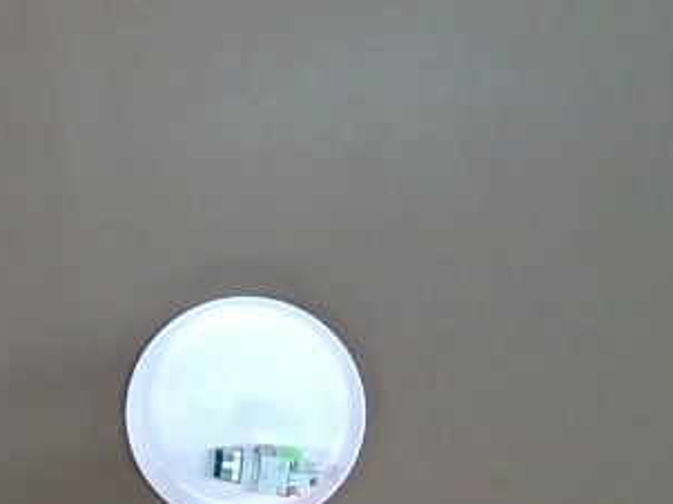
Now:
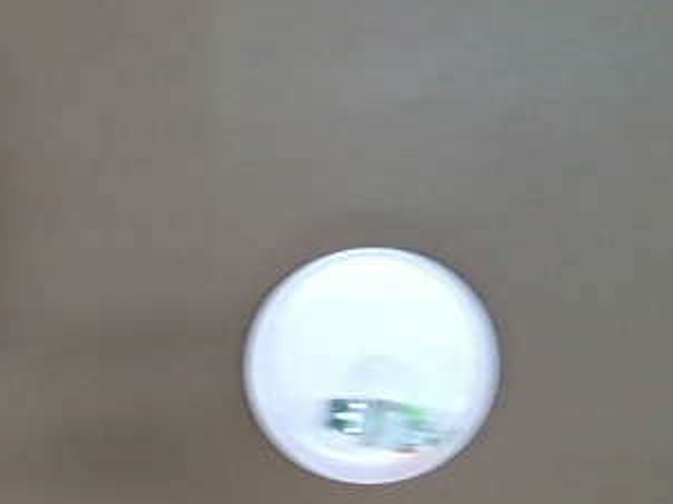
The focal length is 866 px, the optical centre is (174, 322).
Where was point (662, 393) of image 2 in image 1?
[529, 412]
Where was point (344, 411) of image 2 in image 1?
[225, 459]
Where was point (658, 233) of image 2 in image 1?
[506, 258]
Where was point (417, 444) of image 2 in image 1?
[298, 487]
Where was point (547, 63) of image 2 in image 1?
[383, 105]
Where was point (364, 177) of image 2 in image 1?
[222, 228]
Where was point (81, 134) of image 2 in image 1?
out of view
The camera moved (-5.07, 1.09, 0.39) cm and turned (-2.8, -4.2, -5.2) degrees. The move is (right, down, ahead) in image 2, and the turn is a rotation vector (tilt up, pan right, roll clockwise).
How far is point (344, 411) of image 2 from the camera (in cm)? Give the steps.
Same point in image 1: (225, 459)
Lens distortion: small
Corrected for the turn = (225, 459) rotated by (2.8, 4.2, 5.2) degrees = (278, 424)
Shift in x = 278 - 344 = -66 px
Pixels from centre = 278 - 174 = 104 px
Depth = (focal length × move right - pixels from centre × move ahead) / shift = (866 × (-5.07) - 104 × 0.39) / (-66) = (-4390.62 - 40.56) / (-66) = -4431.18 / (-66) = 67.1 cm
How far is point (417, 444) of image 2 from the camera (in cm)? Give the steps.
Same point in image 1: (298, 487)
Lens distortion: small
Corrected for the turn = (298, 487) rotated by (2.8, 4.2, 5.2) degrees = (348, 459)
Shift in x = 348 - 417 = -69 px
Pixels from centre = 348 - 174 = 174 px
Depth = (focal length × move right - pixels from centre × move ahead) / shift = (866 × (-5.07) - 174 × 0.39) / (-69) = (-4390.62 - 67.86) / (-69) = -4458.48 / (-69) = 64.6 cm
